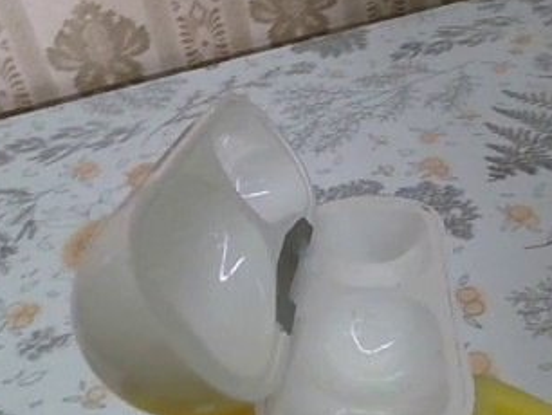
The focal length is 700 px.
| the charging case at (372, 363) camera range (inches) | 2.8 |
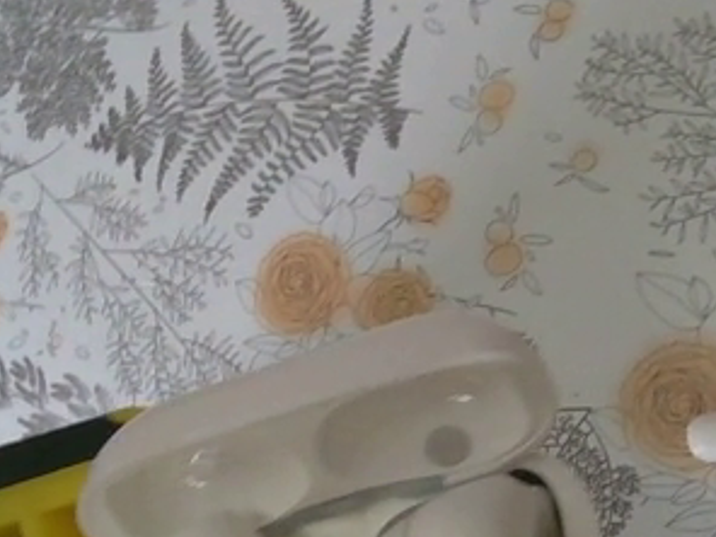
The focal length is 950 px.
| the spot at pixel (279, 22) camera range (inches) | 15.7 |
